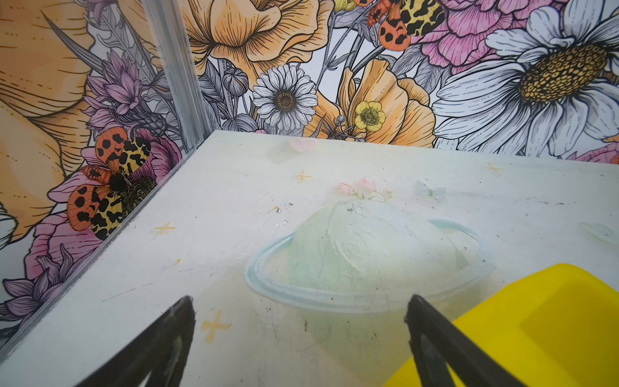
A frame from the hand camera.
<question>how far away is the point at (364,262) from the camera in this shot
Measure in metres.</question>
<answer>It's roughly 0.247 m from the lens.</answer>
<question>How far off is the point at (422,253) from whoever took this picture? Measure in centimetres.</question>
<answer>It's roughly 25.4 cm from the lens.</answer>
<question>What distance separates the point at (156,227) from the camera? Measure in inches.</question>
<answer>11.0 in, roughly.</answer>
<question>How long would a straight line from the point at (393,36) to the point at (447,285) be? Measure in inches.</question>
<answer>Approximately 13.7 in.</answer>
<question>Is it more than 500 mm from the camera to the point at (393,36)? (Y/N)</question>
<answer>N</answer>
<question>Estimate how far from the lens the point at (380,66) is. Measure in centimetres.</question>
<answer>The depth is 37.9 cm.</answer>
